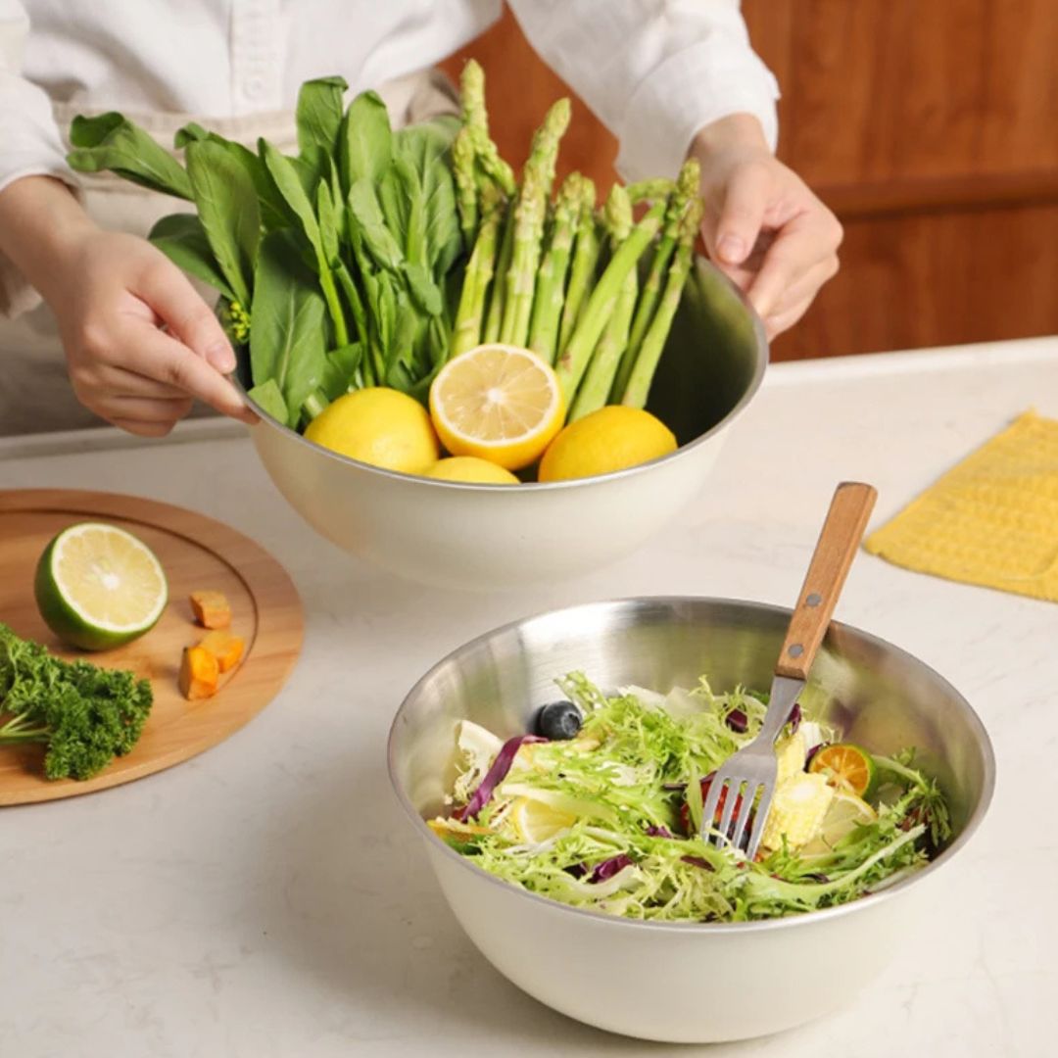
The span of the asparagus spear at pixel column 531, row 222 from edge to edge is 1.5 centimetres.
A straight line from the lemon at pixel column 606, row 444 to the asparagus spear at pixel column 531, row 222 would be 17.4 centimetres long.
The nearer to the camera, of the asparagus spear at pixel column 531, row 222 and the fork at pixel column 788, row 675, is the fork.
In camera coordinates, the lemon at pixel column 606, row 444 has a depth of 119.5 centimetres.
